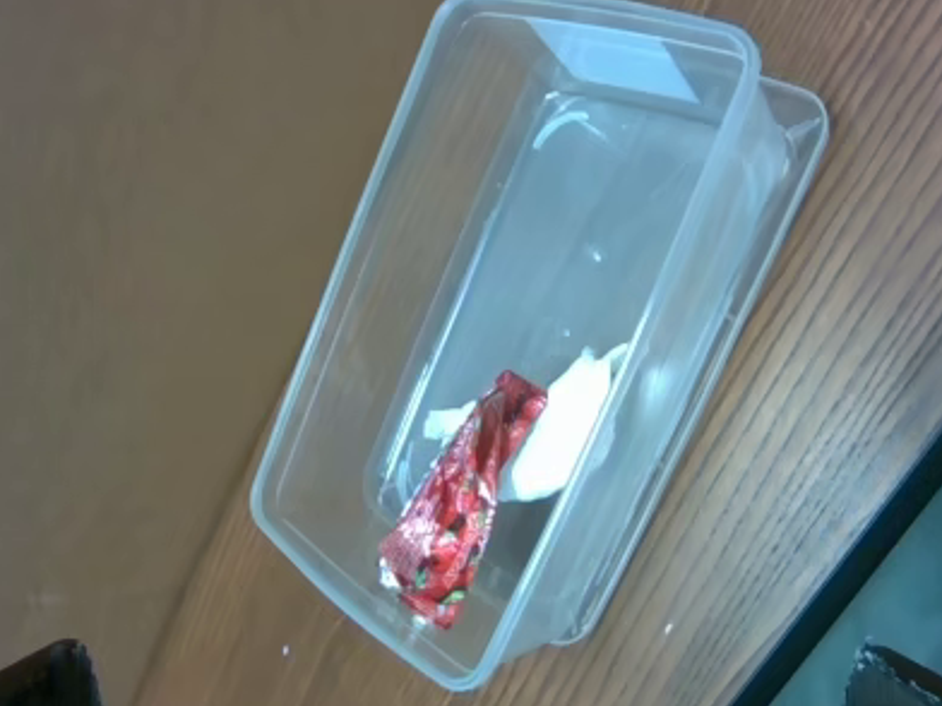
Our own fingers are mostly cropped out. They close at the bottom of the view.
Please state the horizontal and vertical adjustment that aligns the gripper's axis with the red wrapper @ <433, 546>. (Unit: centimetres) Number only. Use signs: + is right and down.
-2, 17
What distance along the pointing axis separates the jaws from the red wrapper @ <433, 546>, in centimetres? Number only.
27
